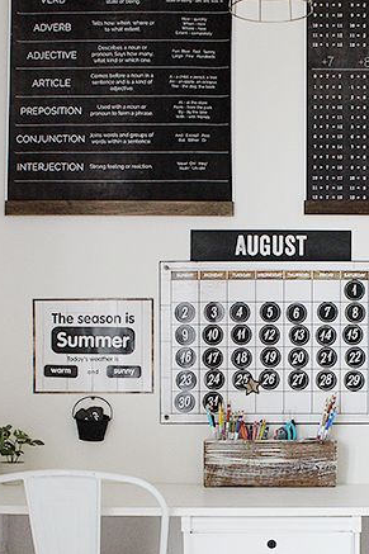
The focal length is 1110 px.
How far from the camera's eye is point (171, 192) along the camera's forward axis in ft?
10.6

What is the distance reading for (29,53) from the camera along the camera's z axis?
130 inches

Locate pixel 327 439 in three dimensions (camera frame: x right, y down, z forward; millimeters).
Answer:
(402, 455, 3087)

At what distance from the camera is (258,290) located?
324 cm

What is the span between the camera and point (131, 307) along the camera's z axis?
3.27m

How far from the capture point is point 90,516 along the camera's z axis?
2613 millimetres

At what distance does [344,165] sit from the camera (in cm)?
324

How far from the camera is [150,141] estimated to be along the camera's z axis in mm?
3255

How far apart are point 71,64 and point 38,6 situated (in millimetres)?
186

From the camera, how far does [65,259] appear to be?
329cm

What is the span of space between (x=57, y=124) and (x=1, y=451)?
0.95 meters

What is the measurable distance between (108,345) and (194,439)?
0.37 meters

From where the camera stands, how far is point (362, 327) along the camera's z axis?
3.22 meters

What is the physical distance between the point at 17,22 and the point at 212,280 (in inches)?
36.1

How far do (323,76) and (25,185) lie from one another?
91cm

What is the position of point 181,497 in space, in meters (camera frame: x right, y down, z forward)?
(-0.01, 0.57, 2.87)

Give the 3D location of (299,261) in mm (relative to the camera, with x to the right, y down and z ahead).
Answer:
(334, -44, 3232)

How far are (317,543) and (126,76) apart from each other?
4.74 feet
